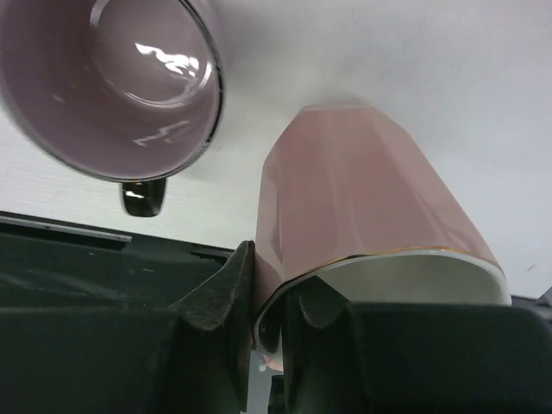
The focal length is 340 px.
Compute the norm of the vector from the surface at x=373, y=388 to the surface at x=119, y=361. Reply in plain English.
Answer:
Best guess: 2.3 centimetres.
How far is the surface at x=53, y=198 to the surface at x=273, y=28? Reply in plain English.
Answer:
Straight line: 20.4 centimetres.
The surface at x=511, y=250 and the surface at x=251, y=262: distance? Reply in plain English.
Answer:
31.5 centimetres
